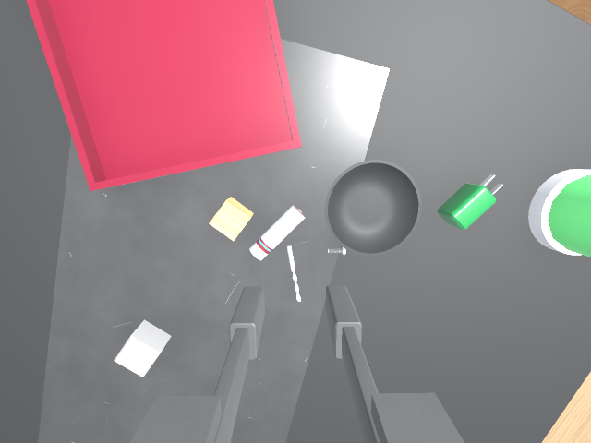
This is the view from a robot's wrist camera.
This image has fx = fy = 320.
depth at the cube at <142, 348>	328 mm
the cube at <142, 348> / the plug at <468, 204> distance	354 mm
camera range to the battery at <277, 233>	326 mm
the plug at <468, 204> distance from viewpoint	310 mm
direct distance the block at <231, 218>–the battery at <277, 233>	49 mm
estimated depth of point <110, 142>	318 mm
